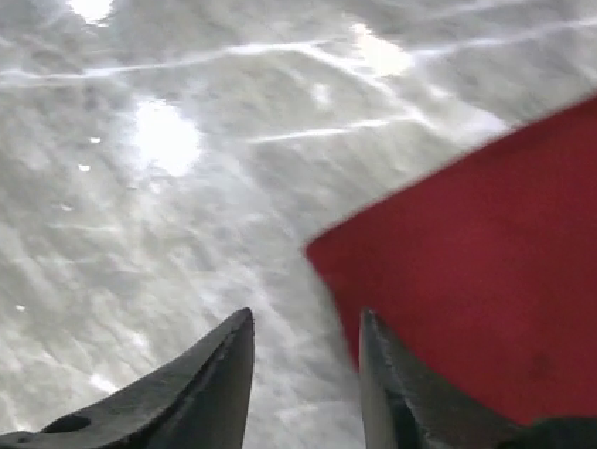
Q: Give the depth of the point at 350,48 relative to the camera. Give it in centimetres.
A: 19 centimetres
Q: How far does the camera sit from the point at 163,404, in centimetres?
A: 9 centimetres
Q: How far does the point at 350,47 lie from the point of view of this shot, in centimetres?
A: 19 centimetres
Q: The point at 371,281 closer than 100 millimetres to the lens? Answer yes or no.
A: no
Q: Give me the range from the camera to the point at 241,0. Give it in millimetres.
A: 189 millimetres
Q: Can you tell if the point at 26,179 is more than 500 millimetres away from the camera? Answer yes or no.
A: no
